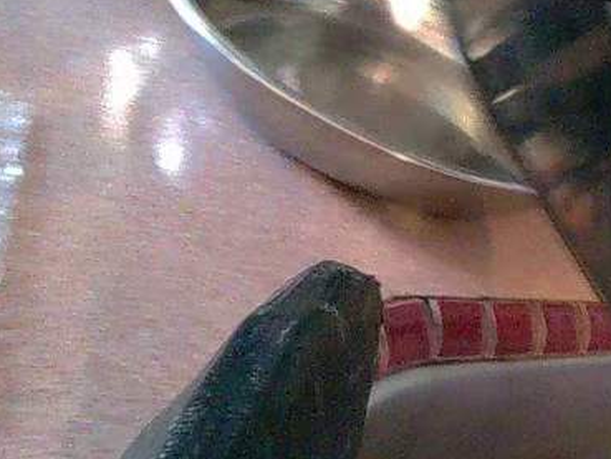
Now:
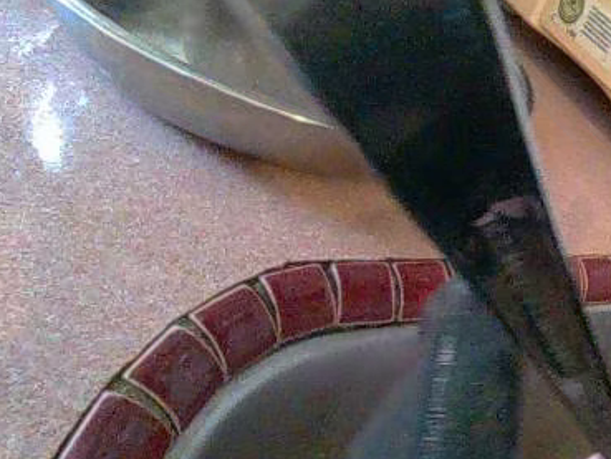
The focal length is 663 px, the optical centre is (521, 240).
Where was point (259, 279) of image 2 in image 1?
hidden
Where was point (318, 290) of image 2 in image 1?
[416, 324]
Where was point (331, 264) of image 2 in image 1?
[432, 299]
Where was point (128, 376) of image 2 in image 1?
hidden
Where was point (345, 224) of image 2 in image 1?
[441, 259]
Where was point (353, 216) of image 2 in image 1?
[448, 251]
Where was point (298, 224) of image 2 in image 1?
[401, 258]
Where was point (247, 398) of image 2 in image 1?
hidden
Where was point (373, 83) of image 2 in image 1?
moved
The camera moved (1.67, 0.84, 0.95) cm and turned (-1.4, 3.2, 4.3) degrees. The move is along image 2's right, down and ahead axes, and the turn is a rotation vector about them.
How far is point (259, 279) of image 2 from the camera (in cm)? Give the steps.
In image 1: hidden, so can't triangulate
Estimated depth ≈ 16.9 cm
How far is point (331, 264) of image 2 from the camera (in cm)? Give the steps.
In image 1: (432, 299)
Lens distortion: small
Corrected for the turn = (432, 299) rotated by (1.4, -3.2, -4.3) degrees = (398, 291)
Parallax in x = 398 − 331 = 67 px
Pixels from centre = 398 − 521 = -123 px
Depth = (focal length × move right − pixels from centre × move ahead) / parallax = (663 × 1.67 − (-123) × 0.95) / 67 = (1107.21 − (-116.85)) / 67 = 1224.06 / 67 = 18.3 cm
